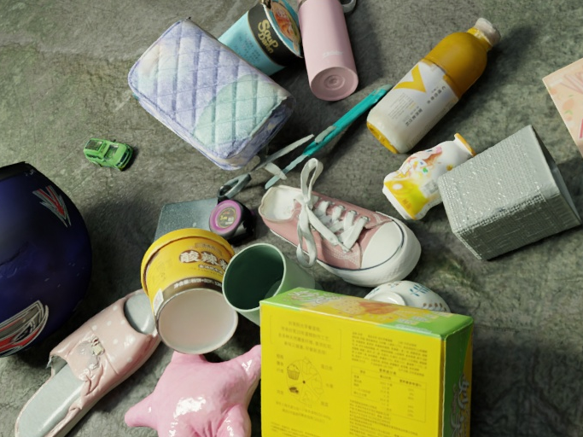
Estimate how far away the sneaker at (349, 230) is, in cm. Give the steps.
Opposite edges: (276, 185), (402, 279)
Real size across the view: about 18.4 cm
Apparent size = sqrt((402 - 276)^2 + (279 - 185)^2) = 157 px
Focal length: about 780 px
Depth = focal length * real size / apparent size = 780 * 18.4 / 157 = 91.4 cm
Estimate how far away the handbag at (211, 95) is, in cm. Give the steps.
Opposite edges: (148, 47), (270, 140)
Real size across the view: about 20.2 cm
Apparent size = sqrt((270 - 148)^2 + (140 - 47)^2) = 153 px
Depth = focal length * real size / apparent size = 780 * 20.2 / 153 = 103.0 cm
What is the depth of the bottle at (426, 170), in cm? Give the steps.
Opposite edges: (393, 206), (467, 142)
Real size across the view: about 11.2 cm
Apparent size = sqrt((467 - 393)^2 + (206 - 142)^2) = 98 px
Depth = focal length * real size / apparent size = 780 * 11.2 / 98 = 89.1 cm
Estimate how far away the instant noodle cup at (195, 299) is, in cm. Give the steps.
Opposite edges: (190, 227), (189, 354)
Real size across the view: about 15.0 cm
Apparent size = sqrt((190 - 189)^2 + (354 - 227)^2) = 127 px
Depth = focal length * real size / apparent size = 780 * 15.0 / 127 = 92.1 cm
